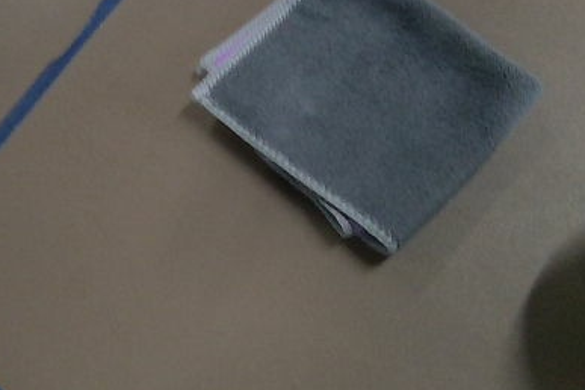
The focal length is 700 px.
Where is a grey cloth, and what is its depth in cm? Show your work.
Pixel: (368, 92)
Endpoints: (272, 5), (465, 182)
Size in pixels = sqrt((465 - 272)^2 + (182 - 5)^2) = 262 px
Actual size: about 13.0 cm
Distance = focal length * actual size / size in pixels = 700 * 13.0 / 262 = 34.7 cm
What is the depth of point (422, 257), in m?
0.32
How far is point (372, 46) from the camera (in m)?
0.34
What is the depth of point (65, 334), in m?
0.33
